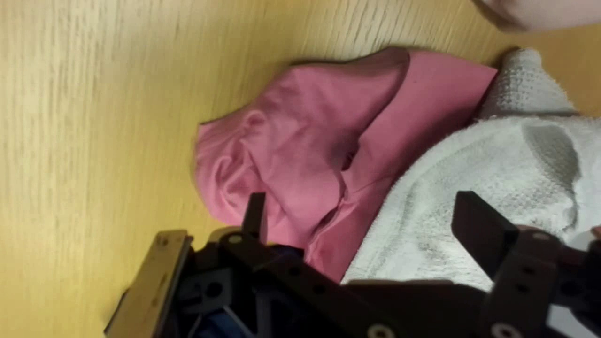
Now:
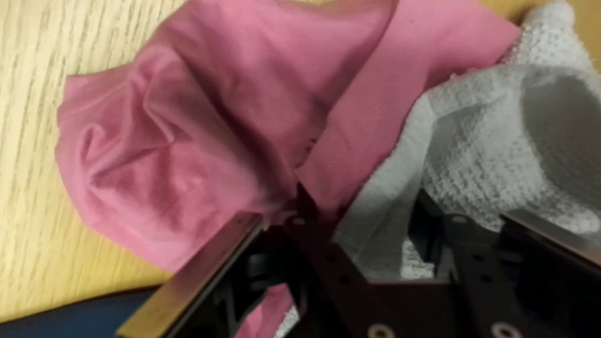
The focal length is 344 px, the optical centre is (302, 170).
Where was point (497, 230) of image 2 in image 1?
moved
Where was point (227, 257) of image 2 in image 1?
on the gripper
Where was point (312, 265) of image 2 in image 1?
on the gripper
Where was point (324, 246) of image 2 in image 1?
on the gripper
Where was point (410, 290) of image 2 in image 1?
on the gripper
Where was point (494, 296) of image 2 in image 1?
on the gripper
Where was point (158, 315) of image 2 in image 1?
on the gripper
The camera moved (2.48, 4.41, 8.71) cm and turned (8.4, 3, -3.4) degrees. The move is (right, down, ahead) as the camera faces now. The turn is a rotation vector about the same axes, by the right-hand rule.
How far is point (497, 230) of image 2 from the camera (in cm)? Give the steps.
Match in image 1: it moved, so can't triangulate
Depth ≈ 14.6 cm
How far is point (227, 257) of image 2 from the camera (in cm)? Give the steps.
Match in image 1: it moves with the camera, so can't triangulate
Depth ≈ 10.1 cm
